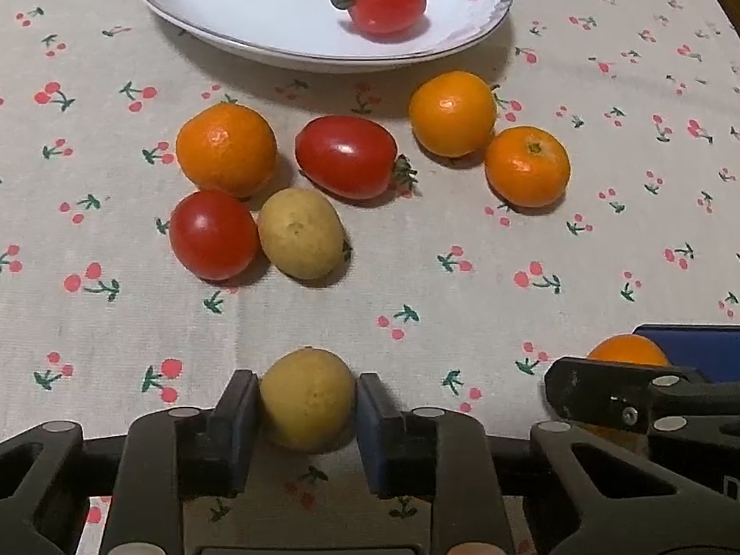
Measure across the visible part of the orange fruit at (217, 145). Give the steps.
Physical span ≈ 3.4 cm
Opposite edges: (177, 135), (276, 161)
Span in pixels = √((276 - 177)² + (161 - 135)²) = 102 px
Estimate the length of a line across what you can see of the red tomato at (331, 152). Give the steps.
Physical span ≈ 3.5 cm
Opposite edges: (295, 144), (392, 167)
Span in pixels = √((392 - 295)² + (167 - 144)²) = 100 px
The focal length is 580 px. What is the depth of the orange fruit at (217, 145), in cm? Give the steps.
Depth = focal length · physical span / span in pixels = 580 · 3.4 / 102 = 19.3 cm
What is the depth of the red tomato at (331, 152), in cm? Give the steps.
Depth = focal length · physical span / span in pixels = 580 · 3.5 / 100 = 20.3 cm
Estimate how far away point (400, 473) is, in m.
0.101
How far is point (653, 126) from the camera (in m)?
0.253
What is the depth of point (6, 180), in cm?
19.8
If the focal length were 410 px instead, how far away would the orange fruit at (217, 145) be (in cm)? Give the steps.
Depth = focal length · physical span / span in pixels = 410 · 3.4 / 102 = 13.7 cm
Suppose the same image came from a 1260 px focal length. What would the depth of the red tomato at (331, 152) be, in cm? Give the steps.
Depth = focal length · physical span / span in pixels = 1260 · 3.5 / 100 = 44.1 cm
